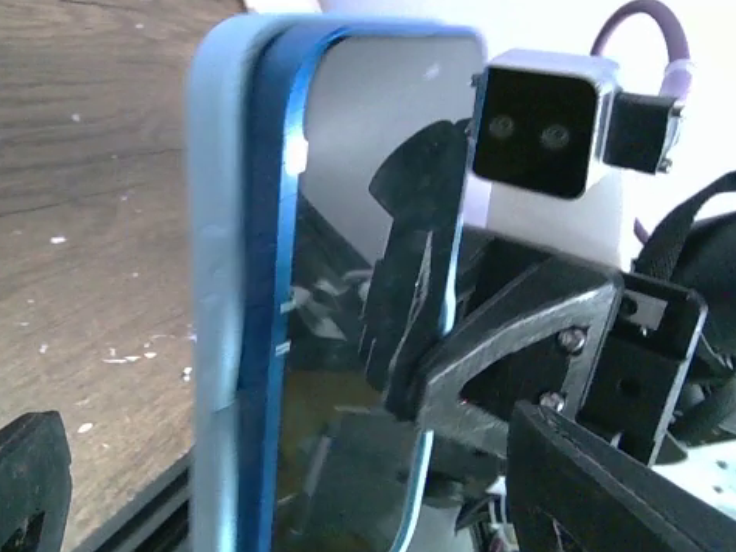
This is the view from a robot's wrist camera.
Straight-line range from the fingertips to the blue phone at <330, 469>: 4.2cm.
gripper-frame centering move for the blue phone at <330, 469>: 1.0cm to the right, 3.2cm down.
